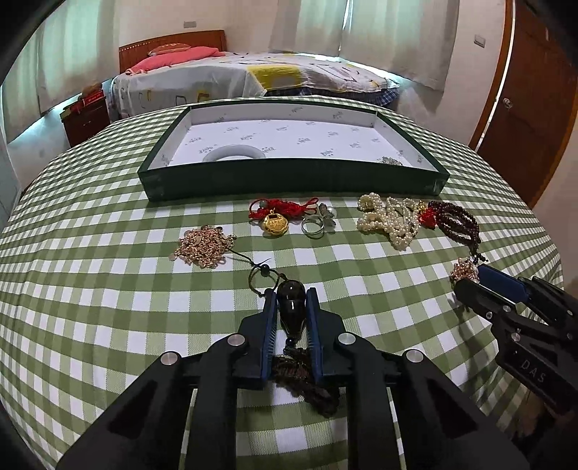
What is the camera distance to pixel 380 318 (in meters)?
0.13

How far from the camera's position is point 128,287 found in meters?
0.12

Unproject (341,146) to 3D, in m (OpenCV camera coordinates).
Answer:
(0.067, -0.130, 0.277)

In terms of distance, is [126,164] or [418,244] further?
[126,164]

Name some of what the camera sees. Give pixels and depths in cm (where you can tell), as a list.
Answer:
- brooch (464, 271): 14.4 cm
- green tray (289, 177): 18.5 cm
- pearl necklace (390, 221)
- bed (253, 76): 48.1 cm
- brown tassel (307, 380): 9.5 cm
- white bangle (235, 152)

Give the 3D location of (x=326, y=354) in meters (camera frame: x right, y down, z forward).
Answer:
(0.012, 0.040, 0.070)

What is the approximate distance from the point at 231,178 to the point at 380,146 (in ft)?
0.80

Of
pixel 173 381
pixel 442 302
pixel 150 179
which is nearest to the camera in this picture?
pixel 173 381

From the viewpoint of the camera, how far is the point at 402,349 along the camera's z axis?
0.11 m

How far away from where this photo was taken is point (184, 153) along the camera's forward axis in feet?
0.77

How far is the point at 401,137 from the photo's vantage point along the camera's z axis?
0.926 feet

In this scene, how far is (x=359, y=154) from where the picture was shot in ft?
0.87

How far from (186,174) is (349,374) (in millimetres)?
176

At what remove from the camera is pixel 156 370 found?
0.179 ft

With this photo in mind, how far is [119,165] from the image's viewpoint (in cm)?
22.2

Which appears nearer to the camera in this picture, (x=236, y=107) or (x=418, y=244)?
(x=418, y=244)

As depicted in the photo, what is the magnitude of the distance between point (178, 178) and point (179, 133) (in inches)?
5.41

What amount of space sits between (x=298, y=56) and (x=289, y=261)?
185.4 cm
